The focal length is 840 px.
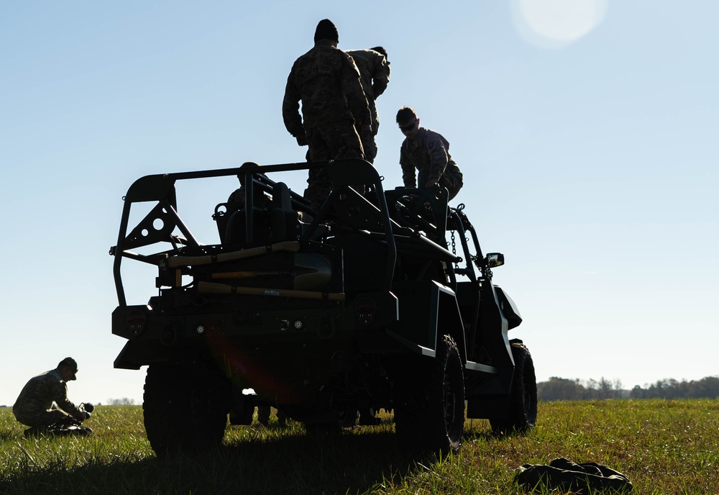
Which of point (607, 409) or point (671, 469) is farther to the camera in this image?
point (607, 409)

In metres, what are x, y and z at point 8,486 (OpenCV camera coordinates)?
(-2.10, 1.42, 5.05)

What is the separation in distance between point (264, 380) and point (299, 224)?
3.81ft

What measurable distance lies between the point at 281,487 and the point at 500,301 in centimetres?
395

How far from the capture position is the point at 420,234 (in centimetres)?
625

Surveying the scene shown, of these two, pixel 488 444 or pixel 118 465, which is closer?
pixel 118 465

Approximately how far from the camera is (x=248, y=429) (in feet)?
28.9

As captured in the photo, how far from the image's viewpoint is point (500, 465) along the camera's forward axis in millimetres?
5680

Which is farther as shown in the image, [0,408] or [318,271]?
[0,408]

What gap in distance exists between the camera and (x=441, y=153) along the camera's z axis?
36.5 feet

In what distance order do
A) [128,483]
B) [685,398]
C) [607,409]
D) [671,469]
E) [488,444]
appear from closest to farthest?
[128,483], [671,469], [488,444], [607,409], [685,398]

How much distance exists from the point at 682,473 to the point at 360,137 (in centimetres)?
547

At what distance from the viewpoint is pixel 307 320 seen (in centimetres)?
542

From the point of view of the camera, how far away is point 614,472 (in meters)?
5.11

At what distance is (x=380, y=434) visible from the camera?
8031mm

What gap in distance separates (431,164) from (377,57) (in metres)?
1.57

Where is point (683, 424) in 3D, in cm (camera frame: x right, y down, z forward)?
(367, 201, 957)

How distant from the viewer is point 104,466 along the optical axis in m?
5.71

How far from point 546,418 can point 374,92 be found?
458 centimetres

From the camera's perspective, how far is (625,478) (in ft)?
16.5

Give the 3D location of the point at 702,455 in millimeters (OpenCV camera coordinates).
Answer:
(2659, 1607, 6543)

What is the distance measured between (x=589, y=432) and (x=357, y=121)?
422cm

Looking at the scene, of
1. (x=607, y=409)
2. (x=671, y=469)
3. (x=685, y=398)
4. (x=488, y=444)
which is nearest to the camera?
(x=671, y=469)
